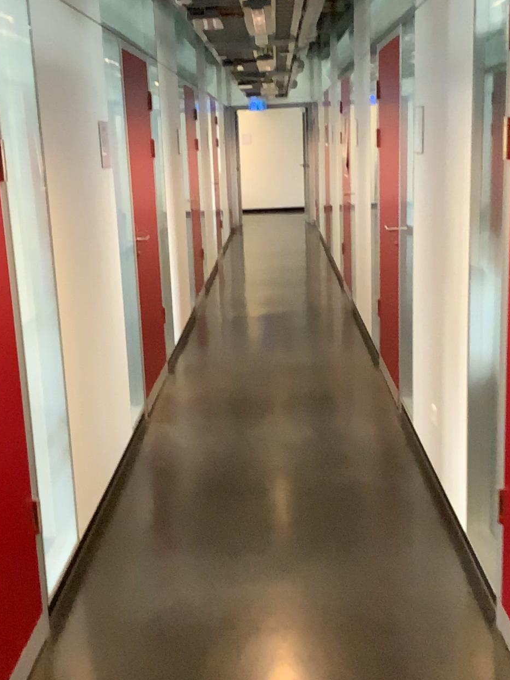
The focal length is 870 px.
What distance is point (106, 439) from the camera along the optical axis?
4.05 meters

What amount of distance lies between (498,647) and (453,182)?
166cm

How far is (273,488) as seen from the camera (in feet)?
13.3

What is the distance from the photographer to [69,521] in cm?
335

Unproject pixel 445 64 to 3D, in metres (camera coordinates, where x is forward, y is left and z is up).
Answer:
(3.28, -0.72, 1.05)

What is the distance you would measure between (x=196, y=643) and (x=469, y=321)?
147 centimetres

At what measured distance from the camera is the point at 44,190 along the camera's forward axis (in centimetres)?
318

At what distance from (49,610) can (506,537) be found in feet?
5.09

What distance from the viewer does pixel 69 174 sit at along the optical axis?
343 cm

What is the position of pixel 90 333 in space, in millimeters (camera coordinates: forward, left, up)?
(3598, 687, 27)

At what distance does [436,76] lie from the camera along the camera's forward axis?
339 cm

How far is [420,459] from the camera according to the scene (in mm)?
4350

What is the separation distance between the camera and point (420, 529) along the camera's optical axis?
3588 millimetres

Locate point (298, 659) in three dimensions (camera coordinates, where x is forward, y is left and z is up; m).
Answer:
(2.72, -0.13, -1.00)

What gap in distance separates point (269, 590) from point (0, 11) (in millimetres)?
2185

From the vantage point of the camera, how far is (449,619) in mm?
2924
